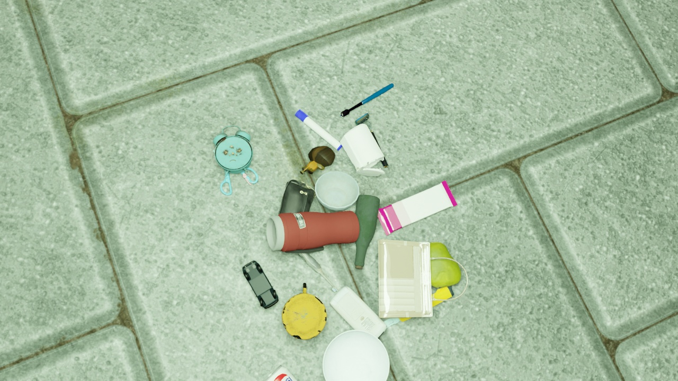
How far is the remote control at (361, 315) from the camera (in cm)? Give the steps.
Edges: (336, 292), (379, 336)
Real size parallel to the image plane ≈ 14.0 cm
Size in the image = √((379 - 336)² + (336 - 292)²) = 62 px
Focal length ≈ 490 px
Depth = focal length × real size / size in the image = 490 × 14.0 / 62 = 110.6 cm
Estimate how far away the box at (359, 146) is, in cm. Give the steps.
Edges: (350, 129), (378, 175)
Real size parallel to the image plane ≈ 13.2 cm
Size in the image = √((378 - 350)² + (175 - 129)²) = 54 px
Depth = focal length × real size / size in the image = 490 × 13.2 / 54 = 119.8 cm
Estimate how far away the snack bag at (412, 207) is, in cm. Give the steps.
Edges: (380, 222), (451, 192)
Real size parallel to the image plane ≈ 19.1 cm
Size in the image = √((451 - 380)² + (222 - 192)²) = 77 px
Depth = focal length × real size / size in the image = 490 × 19.1 / 77 = 121.5 cm
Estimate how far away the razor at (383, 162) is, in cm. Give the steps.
Edges: (364, 114), (385, 167)
Real size parallel to the image plane ≈ 14.5 cm
Size in the image = √((385 - 364)² + (167 - 114)²) = 57 px
Depth = focal length × real size / size in the image = 490 × 14.5 / 57 = 124.6 cm
